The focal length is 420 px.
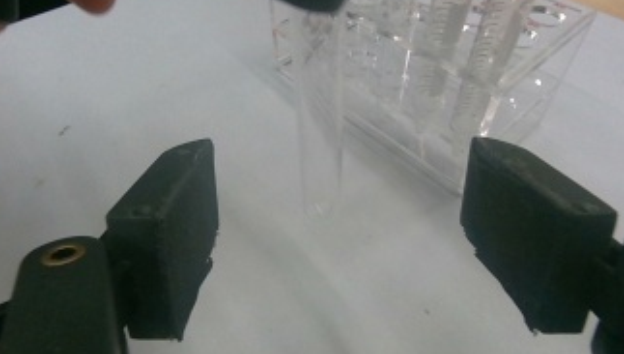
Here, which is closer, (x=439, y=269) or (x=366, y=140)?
(x=439, y=269)

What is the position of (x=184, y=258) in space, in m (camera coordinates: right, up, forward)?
(-0.024, -0.015, 0.080)

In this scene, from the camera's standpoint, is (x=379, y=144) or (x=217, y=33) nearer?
(x=379, y=144)

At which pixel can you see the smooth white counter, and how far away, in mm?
[192,64], 296 mm

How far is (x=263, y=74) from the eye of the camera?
0.289m

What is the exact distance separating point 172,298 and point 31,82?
28.7 cm

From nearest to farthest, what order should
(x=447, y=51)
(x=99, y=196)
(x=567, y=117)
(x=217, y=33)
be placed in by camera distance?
(x=447, y=51)
(x=99, y=196)
(x=567, y=117)
(x=217, y=33)

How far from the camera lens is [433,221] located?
212 millimetres

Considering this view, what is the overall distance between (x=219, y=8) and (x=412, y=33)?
206 mm

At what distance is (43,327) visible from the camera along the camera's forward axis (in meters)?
0.054

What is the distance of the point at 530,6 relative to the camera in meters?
0.152

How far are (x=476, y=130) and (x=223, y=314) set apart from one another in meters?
0.139

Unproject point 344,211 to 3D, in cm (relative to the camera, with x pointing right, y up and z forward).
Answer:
(1.7, -1.8, 21.6)

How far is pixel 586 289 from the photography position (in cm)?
7.5

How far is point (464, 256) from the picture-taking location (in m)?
0.199

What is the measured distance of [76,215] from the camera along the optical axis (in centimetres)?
21.9

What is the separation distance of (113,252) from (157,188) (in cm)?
1.4

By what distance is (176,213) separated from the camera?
0.250ft
